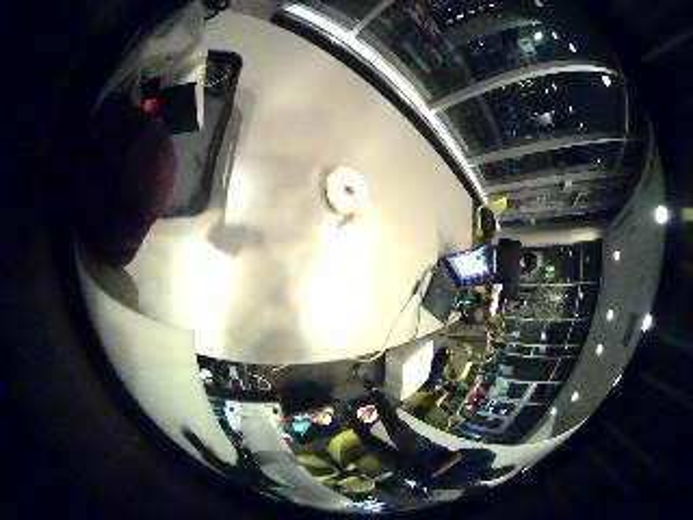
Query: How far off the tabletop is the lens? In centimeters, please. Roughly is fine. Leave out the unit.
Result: 37
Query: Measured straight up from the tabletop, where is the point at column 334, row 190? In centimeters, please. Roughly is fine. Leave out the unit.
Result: 4
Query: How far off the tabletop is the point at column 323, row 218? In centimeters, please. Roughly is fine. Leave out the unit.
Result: 0
